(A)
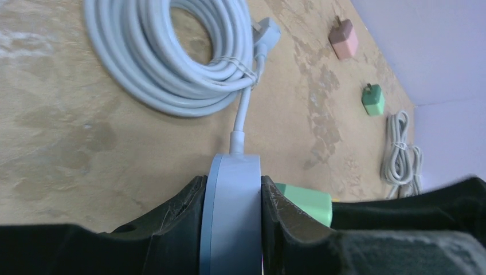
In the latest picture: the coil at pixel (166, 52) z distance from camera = 147mm
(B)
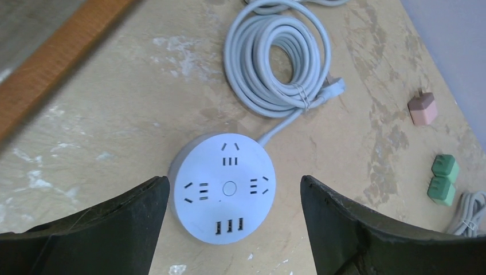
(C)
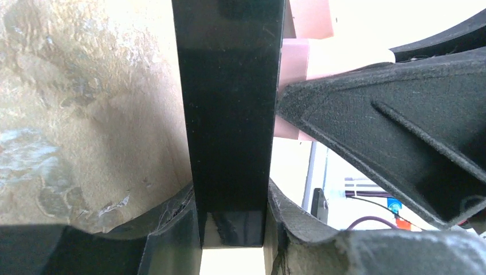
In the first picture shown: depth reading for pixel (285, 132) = 286mm
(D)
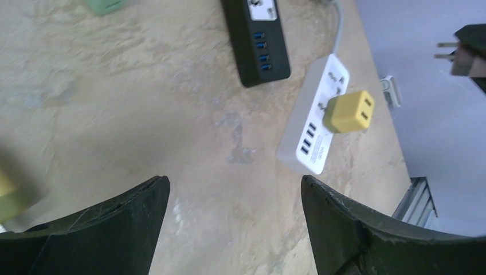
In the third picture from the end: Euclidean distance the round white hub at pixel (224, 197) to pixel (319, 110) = 179mm
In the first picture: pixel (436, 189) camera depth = 163mm
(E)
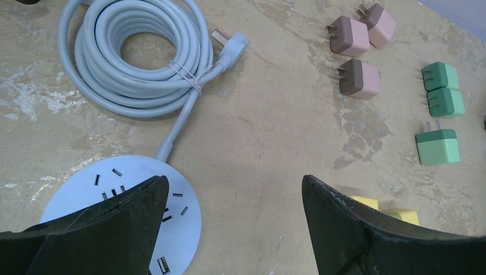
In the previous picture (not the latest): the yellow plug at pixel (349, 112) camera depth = 264mm
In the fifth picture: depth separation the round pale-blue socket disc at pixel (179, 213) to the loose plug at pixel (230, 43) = 41mm
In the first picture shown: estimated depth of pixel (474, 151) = 661mm
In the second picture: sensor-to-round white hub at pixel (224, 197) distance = 236mm
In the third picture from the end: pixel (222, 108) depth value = 80mm
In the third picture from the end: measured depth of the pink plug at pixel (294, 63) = 95mm
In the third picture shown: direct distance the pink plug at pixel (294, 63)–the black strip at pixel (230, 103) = 34mm
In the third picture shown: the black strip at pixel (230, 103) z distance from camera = 79mm
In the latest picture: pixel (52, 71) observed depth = 204mm
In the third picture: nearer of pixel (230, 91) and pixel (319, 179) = Pixel (230, 91)
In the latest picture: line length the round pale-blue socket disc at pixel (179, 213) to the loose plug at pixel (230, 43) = 159mm
